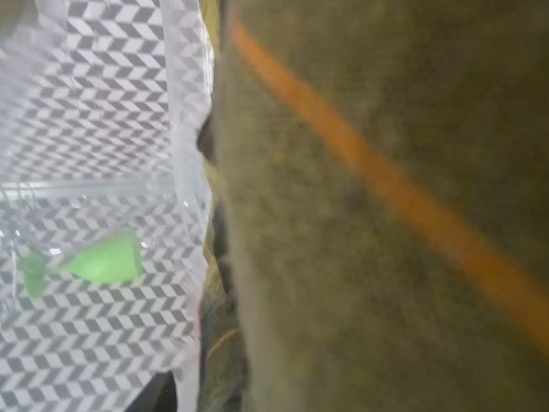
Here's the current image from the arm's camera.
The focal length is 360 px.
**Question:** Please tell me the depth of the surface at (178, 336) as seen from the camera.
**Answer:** About 66.2 centimetres

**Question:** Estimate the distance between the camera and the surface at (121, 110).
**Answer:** About 56.7 centimetres

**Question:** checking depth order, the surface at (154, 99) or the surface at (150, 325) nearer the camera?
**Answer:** The surface at (154, 99)

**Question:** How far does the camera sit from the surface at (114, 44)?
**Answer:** About 45.4 centimetres

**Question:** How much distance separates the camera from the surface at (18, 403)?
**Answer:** About 54.5 centimetres

